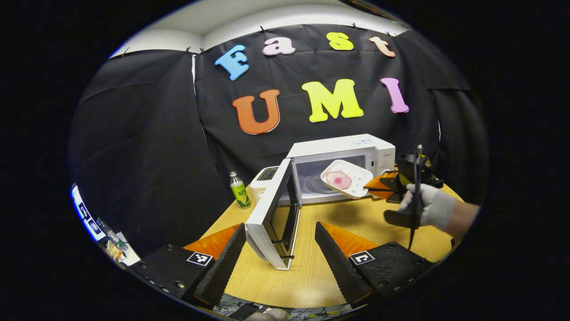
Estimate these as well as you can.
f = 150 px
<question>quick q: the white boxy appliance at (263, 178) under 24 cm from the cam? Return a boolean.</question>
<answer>False</answer>
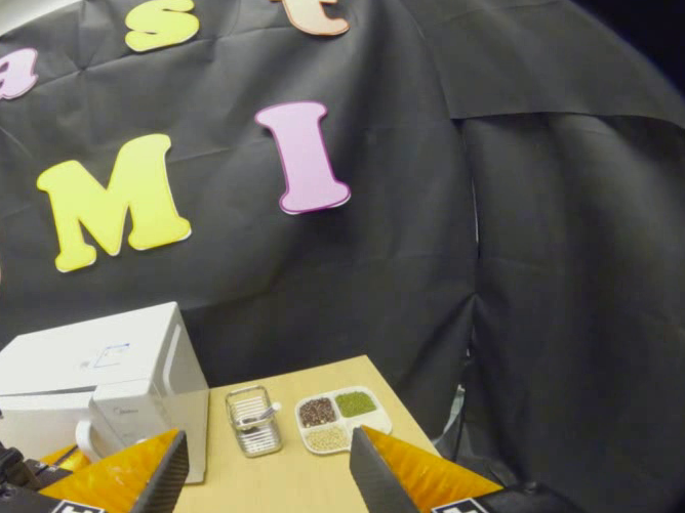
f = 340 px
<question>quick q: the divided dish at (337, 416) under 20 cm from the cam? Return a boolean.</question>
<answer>False</answer>
